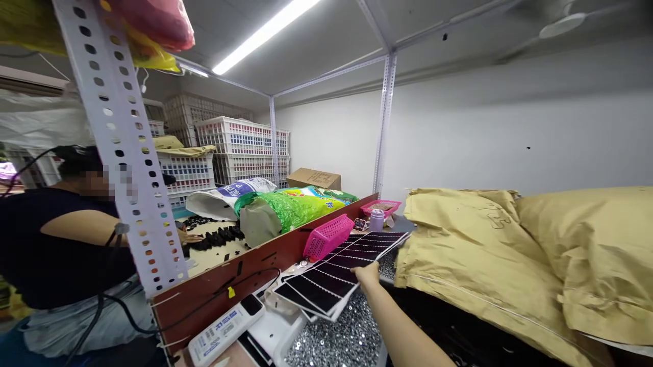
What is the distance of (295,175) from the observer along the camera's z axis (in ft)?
5.512

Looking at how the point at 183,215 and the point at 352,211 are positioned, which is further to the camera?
the point at 183,215

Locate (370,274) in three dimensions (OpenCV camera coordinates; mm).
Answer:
(125, 309, 414)

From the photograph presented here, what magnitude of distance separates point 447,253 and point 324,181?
1.242 meters

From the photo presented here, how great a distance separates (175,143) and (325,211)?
1.539 meters

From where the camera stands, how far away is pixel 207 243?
78.7 cm

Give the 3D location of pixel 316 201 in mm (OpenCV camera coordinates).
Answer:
(-27, 108, 746)

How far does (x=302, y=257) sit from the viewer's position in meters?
0.628

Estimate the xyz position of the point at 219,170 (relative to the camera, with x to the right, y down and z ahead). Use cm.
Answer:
(-105.5, -18.0, 165.1)

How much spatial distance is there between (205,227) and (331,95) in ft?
7.478

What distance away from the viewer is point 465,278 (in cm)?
37.1

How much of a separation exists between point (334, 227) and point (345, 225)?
0.072 metres

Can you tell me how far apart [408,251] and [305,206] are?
1.364 ft

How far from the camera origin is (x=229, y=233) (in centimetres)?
89.5

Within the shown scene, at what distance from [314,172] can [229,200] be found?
0.864m

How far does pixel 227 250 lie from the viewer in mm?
760

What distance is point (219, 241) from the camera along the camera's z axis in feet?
2.615

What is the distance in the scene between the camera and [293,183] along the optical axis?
169.5 cm

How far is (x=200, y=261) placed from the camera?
671 mm

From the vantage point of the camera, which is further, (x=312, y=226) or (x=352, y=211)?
(x=352, y=211)

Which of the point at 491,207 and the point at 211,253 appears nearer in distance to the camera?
the point at 491,207

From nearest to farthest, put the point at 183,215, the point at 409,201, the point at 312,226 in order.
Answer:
1. the point at 312,226
2. the point at 409,201
3. the point at 183,215

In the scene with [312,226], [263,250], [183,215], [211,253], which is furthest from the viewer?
[183,215]
